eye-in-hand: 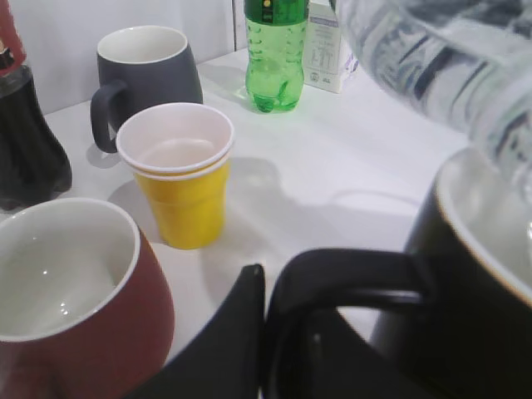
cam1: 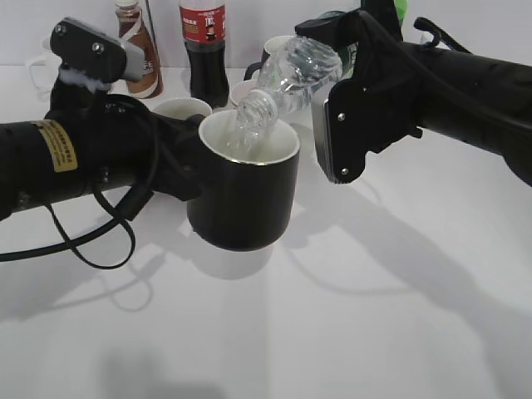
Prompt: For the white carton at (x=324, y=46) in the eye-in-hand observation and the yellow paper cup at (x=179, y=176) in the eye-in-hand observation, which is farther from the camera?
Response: white carton

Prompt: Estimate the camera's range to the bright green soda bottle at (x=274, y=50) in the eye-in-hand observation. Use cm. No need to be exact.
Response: 40

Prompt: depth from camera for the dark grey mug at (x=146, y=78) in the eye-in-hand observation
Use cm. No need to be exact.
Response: 35

